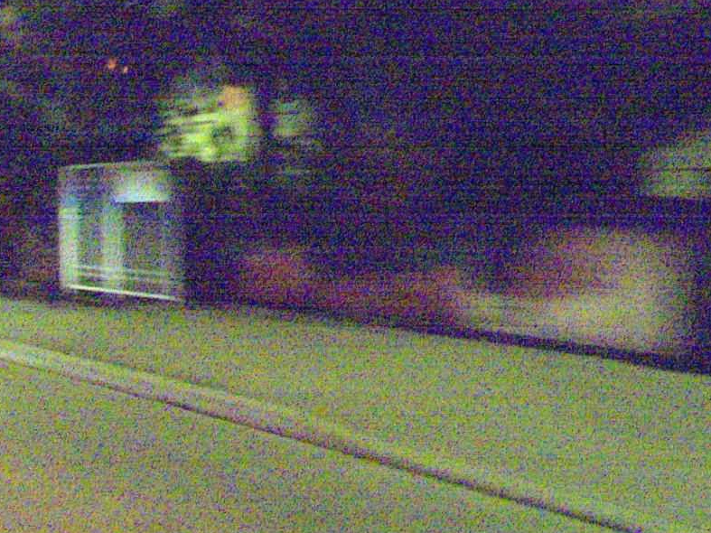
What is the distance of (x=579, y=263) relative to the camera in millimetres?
7186

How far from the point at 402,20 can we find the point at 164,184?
3.12 m

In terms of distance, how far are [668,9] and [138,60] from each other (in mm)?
7124

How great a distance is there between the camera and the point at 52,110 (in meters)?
12.3

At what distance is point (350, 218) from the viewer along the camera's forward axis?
10.3 metres

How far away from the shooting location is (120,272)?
41.3ft

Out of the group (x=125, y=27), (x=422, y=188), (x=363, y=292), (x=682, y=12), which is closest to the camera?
(x=682, y=12)

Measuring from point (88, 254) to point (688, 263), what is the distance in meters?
8.42

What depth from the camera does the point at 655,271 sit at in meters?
6.71

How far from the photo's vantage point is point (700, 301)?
6912mm

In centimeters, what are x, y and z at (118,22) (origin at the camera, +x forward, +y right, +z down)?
(1193, -311, -315)

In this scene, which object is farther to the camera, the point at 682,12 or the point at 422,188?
the point at 422,188

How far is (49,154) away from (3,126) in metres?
1.67

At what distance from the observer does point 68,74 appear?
1194 centimetres

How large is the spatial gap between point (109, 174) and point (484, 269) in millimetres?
5276

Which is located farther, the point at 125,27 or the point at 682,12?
the point at 125,27

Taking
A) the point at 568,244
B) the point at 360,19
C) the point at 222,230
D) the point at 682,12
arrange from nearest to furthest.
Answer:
the point at 682,12, the point at 568,244, the point at 360,19, the point at 222,230

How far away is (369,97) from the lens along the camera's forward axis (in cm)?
901

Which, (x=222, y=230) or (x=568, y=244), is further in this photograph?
(x=222, y=230)

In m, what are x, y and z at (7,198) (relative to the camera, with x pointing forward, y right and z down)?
(13.60, -5.04, -0.99)

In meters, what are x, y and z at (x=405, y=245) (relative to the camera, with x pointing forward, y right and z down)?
(8.47, 0.48, -0.20)

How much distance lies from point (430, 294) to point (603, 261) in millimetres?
1881

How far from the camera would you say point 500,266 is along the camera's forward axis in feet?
25.0
